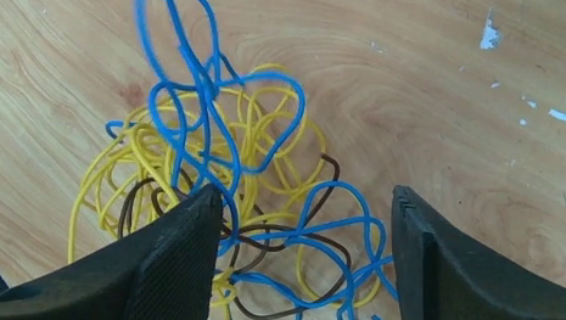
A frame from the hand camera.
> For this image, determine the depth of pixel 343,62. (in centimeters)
Roughly 22.5 cm from the viewpoint.
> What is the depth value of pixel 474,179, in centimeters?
Approximately 19.2 cm.
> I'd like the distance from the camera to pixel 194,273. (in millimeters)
It's 118 mm away.
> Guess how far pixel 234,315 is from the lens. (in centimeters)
Close to 22.4 cm.
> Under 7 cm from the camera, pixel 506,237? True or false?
false
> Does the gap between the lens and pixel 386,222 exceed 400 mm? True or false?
false
